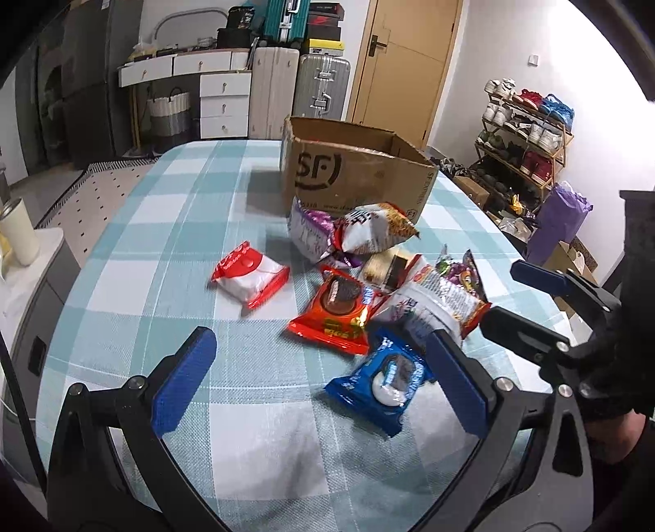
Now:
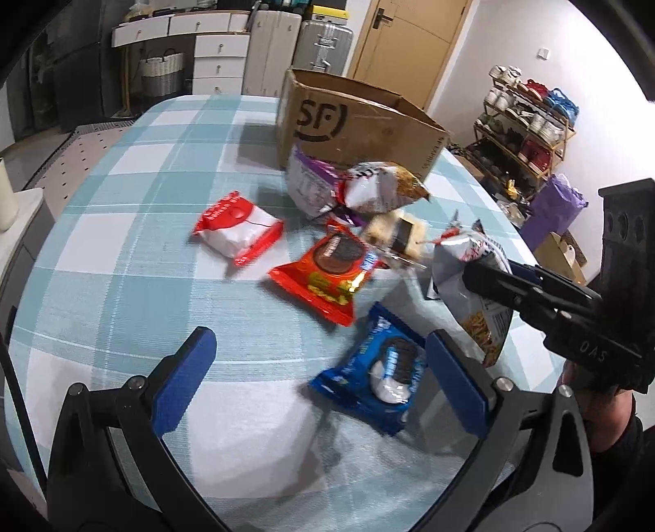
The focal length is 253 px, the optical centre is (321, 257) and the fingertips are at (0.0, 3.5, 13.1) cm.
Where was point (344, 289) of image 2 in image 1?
[354, 325]
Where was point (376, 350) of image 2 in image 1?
[379, 363]
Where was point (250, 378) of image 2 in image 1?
[263, 400]
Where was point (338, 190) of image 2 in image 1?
[335, 237]
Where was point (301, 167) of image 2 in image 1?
[300, 219]
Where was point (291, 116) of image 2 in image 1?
[291, 168]
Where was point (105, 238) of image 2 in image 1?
[132, 283]
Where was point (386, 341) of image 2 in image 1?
[388, 356]
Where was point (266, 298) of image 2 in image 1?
[275, 334]
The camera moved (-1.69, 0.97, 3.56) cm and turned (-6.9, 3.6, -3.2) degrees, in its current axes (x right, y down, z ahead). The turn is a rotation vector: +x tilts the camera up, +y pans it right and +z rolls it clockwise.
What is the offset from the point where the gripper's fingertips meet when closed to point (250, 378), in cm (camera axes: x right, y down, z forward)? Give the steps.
Same point in image 1: (263, 400)
Lens distortion: too large to triangulate
Depth ≈ 15.9 cm
Right of the camera ≈ -5.0 cm
Down from the camera ≈ 8.6 cm
Offset = (right, down, depth) - fingertips = (-5.0, 8.6, 15.9) - (0.0, 3.5, 13.1) = (-5.0, 5.1, 2.8) cm
Would the fingertips close on that exact spot? no
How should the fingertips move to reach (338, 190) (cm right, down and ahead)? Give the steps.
Same point in image 1: (335, 237)
Lens distortion: small
With the camera's turn undone = (335, 237) rotated by (6.9, -3.6, 3.2) degrees = (321, 206)
Disparity in x = 321 - 338 = -17 px
Pixels from centre = 321 - 321 = 0 px
Depth = (focal length · move right - pixels from centre · move ahead) / disparity = (253 · (-1.69) - 0 · 3.56) / (-17) = (-427.57 - 0) / (-17) = -427.57 / (-17) = 25.2 cm
Right of the camera = (x - centre x) · depth / focal length = (338 - 321) · 25.2 / 253 = 1.7 cm
Down from the camera = (y - centre y) · depth / focal length = (190 - 257) · 25.2 / 253 = -6.7 cm
Offset = (right, down, depth) - fingertips = (1.7, -6.7, 25.2) - (0.0, 3.5, 13.1) = (1.7, -10.2, 12.1) cm
Would the fingertips close on that exact spot? no
